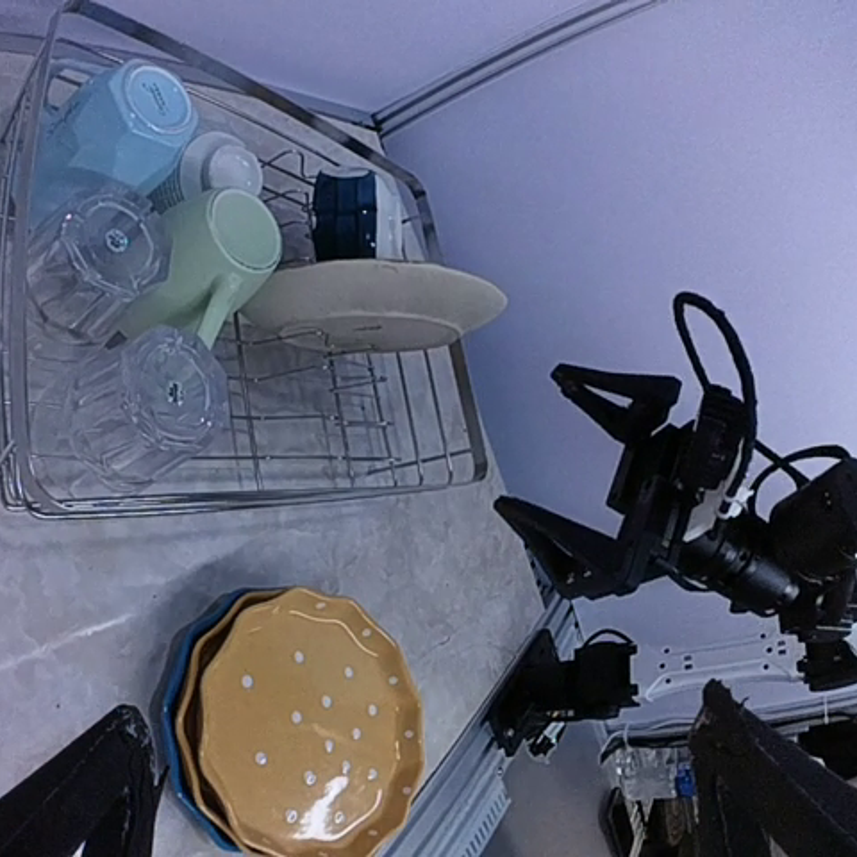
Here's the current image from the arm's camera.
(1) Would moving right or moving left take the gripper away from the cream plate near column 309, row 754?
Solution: Right
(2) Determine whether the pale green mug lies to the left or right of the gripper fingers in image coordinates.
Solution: Left
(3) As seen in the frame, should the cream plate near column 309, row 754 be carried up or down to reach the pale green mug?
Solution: Up
